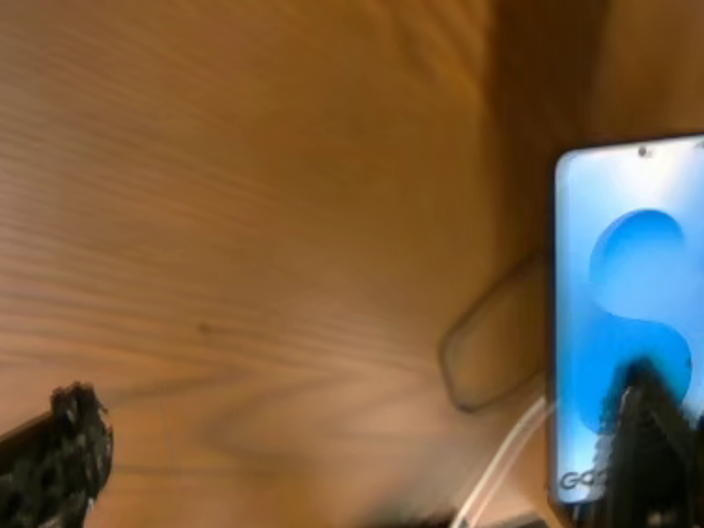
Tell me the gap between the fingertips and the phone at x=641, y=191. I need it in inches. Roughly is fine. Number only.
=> 7
